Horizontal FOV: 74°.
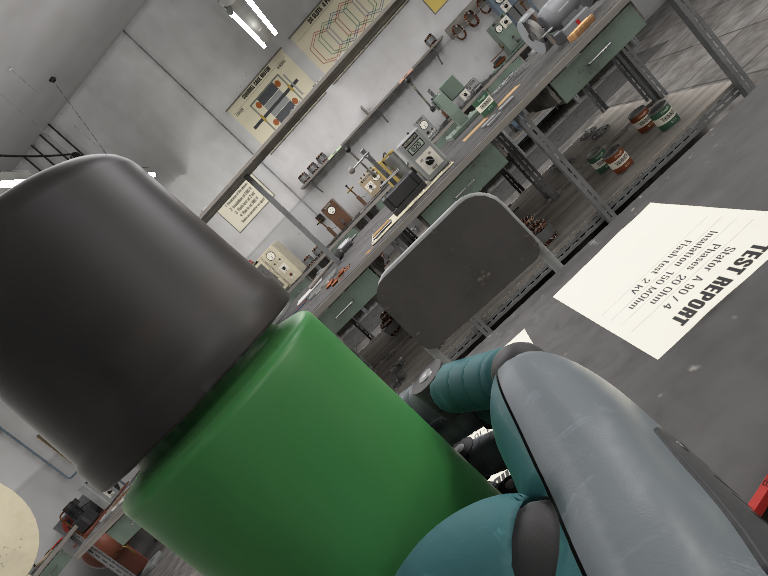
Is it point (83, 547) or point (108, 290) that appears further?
point (83, 547)

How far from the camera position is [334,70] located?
8.579ft

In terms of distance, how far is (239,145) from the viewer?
228.14 inches

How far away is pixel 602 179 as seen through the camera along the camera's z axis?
2.51 metres

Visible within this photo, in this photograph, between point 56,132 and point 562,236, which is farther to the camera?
point 56,132

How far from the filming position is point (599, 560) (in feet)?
0.25

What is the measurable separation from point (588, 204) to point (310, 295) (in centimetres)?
147.9

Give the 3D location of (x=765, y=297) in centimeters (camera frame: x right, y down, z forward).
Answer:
(25.6, 0.6, 34.3)

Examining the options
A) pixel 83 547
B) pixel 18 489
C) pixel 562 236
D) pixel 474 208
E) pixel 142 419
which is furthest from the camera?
pixel 18 489

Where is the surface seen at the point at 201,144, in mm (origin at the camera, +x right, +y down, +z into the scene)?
(-2066, -1624, 5787)

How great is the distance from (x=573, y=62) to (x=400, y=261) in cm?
147.5

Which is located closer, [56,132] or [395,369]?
[395,369]

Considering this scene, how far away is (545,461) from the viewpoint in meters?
0.10

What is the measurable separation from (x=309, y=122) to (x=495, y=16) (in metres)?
2.31

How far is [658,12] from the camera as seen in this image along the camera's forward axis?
17.566 feet

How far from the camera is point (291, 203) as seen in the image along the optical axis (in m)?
5.96

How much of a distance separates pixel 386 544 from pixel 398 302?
3.312ft

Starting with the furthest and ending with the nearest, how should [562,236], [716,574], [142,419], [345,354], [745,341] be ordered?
[562,236], [745,341], [345,354], [142,419], [716,574]

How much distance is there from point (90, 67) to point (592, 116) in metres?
5.16

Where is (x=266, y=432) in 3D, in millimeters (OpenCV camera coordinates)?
(-28, 35, 123)

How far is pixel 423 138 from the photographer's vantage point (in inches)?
88.62

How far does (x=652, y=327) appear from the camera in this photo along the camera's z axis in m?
0.41

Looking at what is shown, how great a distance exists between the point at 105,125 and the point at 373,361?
4536 mm
